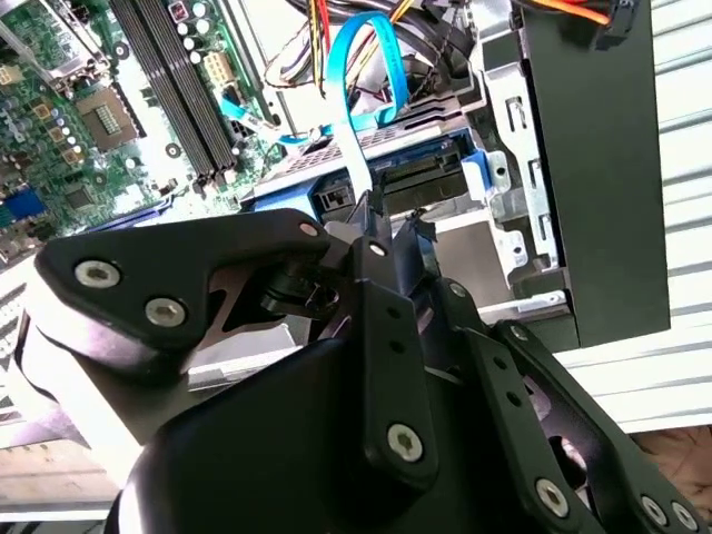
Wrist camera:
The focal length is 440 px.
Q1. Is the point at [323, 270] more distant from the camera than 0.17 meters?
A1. no

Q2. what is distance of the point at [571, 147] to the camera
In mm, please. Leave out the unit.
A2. 152

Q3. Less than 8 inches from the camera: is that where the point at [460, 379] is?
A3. yes

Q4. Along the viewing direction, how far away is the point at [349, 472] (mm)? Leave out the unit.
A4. 63

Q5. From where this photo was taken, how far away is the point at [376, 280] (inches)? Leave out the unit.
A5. 4

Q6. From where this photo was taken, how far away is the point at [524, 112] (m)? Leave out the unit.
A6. 0.15

